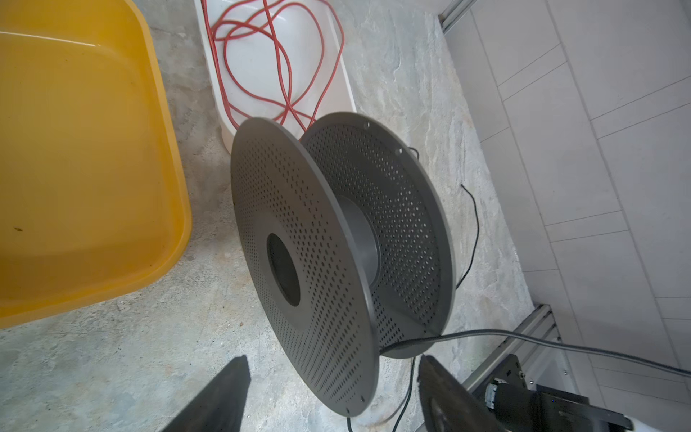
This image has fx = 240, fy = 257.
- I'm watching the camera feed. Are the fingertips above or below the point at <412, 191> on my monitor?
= Below
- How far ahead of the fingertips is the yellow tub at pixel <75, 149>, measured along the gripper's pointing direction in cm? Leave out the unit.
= 16.1
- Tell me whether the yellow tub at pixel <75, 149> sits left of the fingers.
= Yes
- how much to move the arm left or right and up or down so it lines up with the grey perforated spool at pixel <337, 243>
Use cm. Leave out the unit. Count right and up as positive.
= (0.3, 3.3)
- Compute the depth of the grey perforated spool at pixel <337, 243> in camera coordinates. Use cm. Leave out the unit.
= 11.1
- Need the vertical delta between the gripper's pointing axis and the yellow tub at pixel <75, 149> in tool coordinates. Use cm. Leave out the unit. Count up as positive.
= 5.2
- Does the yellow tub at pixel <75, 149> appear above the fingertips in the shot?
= Yes
